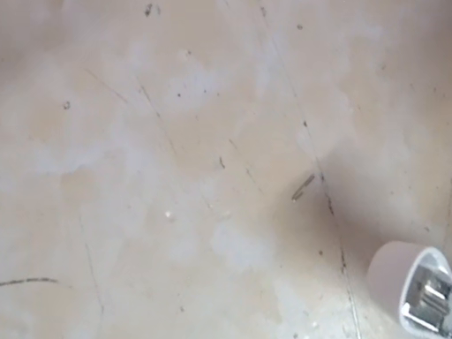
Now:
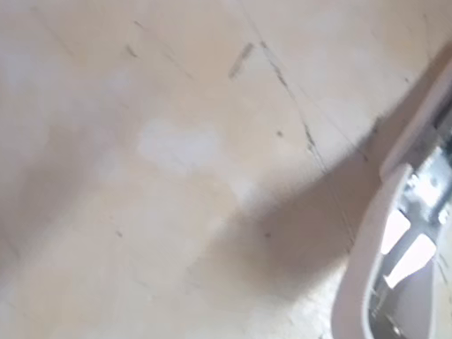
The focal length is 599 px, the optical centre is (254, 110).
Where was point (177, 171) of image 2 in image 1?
[237, 268]
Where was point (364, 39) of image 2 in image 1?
[400, 190]
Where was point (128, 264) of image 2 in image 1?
[184, 336]
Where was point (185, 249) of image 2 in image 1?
[230, 333]
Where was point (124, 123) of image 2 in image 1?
[204, 219]
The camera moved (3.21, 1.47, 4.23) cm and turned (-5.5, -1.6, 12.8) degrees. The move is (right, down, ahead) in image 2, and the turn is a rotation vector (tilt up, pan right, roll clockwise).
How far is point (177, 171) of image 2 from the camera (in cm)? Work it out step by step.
In image 1: (237, 268)
Lens distortion: small, but non-square pixels can throw off triangulation
Depth by eye ≈ 17.8 cm
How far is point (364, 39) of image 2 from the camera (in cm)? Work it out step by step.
In image 1: (400, 190)
Lens distortion: small, but non-square pixels can throw off triangulation
Depth by eye ≈ 20.2 cm
